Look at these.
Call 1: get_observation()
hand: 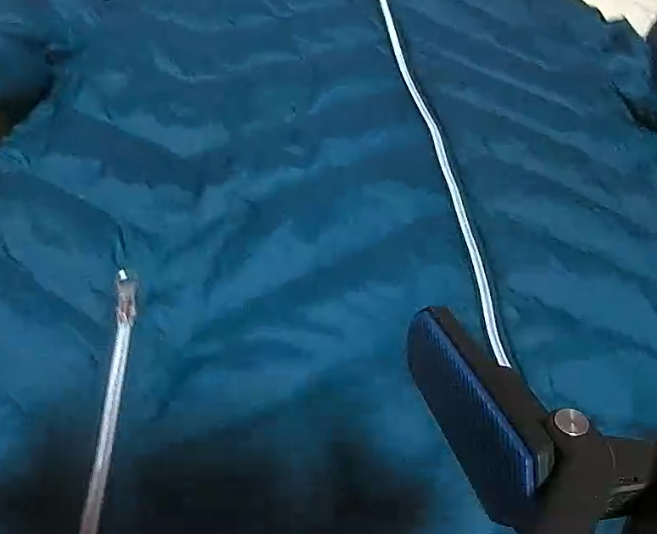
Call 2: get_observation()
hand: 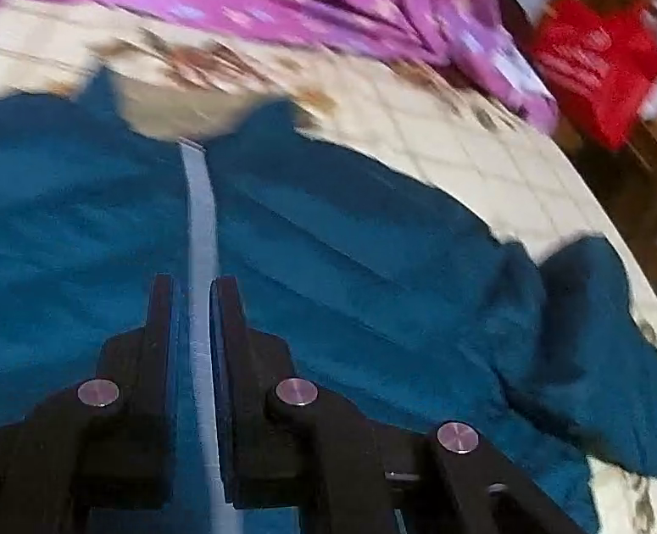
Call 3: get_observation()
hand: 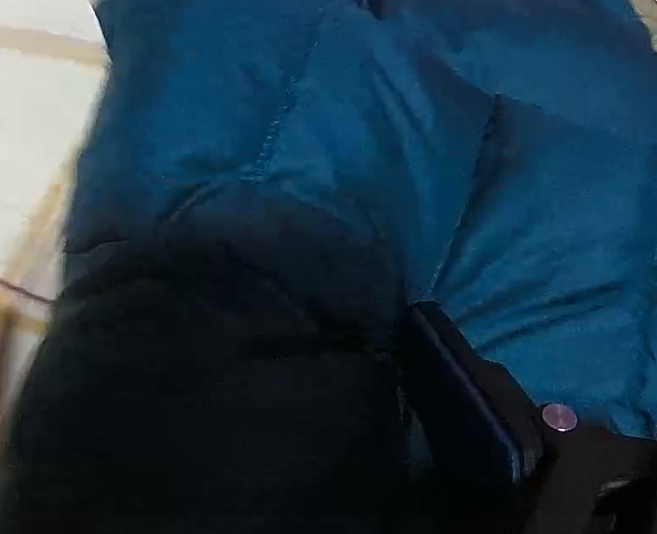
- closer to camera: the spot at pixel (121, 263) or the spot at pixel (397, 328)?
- Of the spot at pixel (121, 263) and the spot at pixel (397, 328), the lower depth value goes to the spot at pixel (121, 263).
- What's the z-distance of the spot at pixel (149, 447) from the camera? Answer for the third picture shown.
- The spot at pixel (149, 447) lies at roughly 70 mm from the camera.
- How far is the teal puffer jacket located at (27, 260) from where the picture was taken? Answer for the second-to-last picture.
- Measured from the camera, the teal puffer jacket located at (27, 260) is 254 mm away.
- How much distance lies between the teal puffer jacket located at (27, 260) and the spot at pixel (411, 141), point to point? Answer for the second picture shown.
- The segment joining the teal puffer jacket located at (27, 260) and the spot at pixel (411, 141) has a length of 452 mm.
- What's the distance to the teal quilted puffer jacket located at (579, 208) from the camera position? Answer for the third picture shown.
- The z-distance from the camera to the teal quilted puffer jacket located at (579, 208) is 122 mm.
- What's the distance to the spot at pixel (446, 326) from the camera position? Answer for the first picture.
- Seen from the camera, the spot at pixel (446, 326) lies at a depth of 111 mm.
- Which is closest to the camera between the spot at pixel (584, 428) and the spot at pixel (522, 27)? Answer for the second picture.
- For the spot at pixel (584, 428) versus the spot at pixel (522, 27), closer to the camera is the spot at pixel (584, 428).
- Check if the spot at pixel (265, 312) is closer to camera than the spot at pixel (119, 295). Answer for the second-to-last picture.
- no
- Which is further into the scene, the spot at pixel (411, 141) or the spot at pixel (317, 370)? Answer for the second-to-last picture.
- Looking at the spot at pixel (411, 141) and the spot at pixel (317, 370), the one further back is the spot at pixel (411, 141).
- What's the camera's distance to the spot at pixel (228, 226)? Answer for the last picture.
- The spot at pixel (228, 226) has a depth from the camera of 89 mm.
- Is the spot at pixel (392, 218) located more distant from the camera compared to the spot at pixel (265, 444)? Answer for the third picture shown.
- yes
